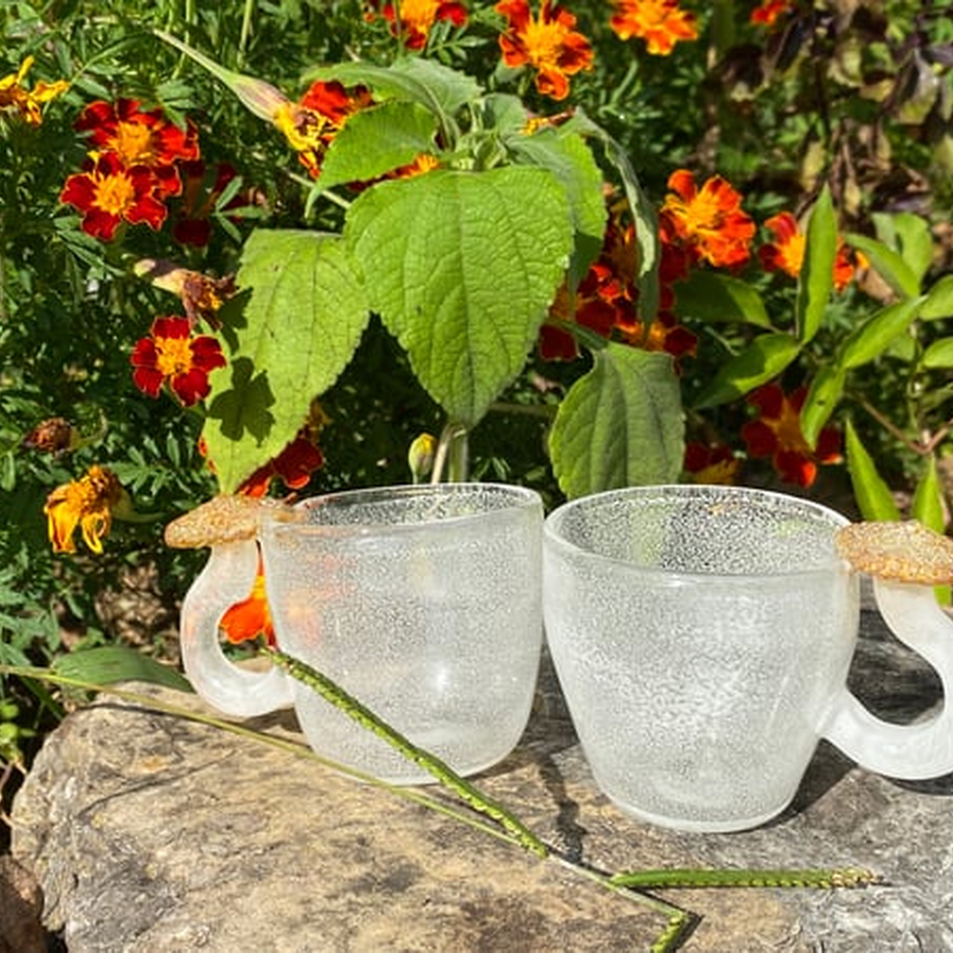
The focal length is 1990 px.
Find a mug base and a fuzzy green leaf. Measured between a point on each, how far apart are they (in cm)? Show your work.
Mug base: at (699, 820), depth ≈ 56.5 cm
Fuzzy green leaf: at (282, 346), depth ≈ 65.4 cm
Gap in the image plane ≈ 18.8 cm
Depth gap = 65.4 - 56.5 = 8.9 cm
Straight-line distance = sqrt(gap in the image plane^2 + depth gap^2) = sqrt(18.8^2 + 8.9^2) = 20.8 cm
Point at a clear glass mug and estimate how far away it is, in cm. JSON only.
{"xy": [731, 653], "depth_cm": 53.4}
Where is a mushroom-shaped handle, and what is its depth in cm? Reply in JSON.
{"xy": [926, 636], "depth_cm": 53.7}
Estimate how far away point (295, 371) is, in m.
0.650
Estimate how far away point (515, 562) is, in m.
0.583
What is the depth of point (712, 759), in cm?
55.2
